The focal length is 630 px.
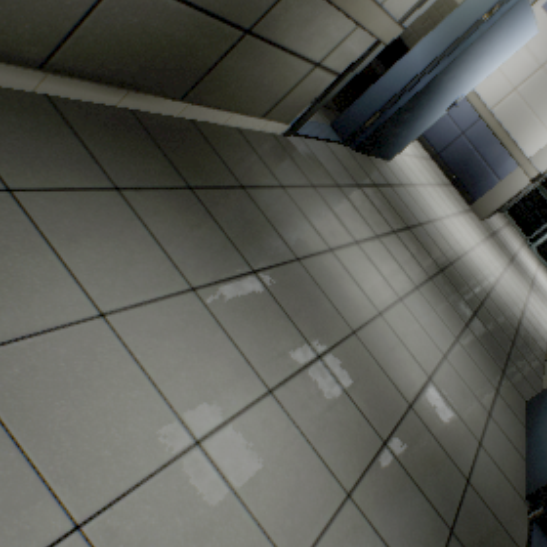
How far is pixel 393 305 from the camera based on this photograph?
4069 millimetres

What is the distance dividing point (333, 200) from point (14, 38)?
8.30 feet

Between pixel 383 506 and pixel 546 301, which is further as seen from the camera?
pixel 546 301

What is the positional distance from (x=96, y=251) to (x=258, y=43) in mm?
1634

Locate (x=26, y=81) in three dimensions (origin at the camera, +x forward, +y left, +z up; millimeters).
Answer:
(2603, 886, 725)

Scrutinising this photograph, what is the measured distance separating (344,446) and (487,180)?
7.50 m

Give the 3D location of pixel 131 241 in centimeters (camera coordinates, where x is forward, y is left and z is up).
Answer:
(249, 49, 12)

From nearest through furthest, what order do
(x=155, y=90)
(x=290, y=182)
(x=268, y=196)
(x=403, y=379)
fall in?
(x=155, y=90) < (x=403, y=379) < (x=268, y=196) < (x=290, y=182)

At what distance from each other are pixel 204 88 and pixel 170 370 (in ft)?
5.98

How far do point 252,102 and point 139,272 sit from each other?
190 centimetres

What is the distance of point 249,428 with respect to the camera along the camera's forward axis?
225 cm

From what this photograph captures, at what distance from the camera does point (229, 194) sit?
3.36m

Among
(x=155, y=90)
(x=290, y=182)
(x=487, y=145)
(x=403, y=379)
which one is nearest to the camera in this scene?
(x=155, y=90)

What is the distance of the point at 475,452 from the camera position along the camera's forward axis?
351 centimetres

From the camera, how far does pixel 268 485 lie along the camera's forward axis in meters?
2.13

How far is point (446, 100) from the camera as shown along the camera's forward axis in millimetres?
6056

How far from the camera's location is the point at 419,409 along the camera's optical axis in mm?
3332

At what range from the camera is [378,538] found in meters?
2.35

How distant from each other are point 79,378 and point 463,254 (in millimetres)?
5556

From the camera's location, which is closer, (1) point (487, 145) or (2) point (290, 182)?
(2) point (290, 182)

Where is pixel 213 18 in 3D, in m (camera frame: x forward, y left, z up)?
(2.95, 0.24, 1.16)

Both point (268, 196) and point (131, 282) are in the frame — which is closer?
point (131, 282)

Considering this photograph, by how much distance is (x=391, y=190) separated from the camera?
20.0 ft
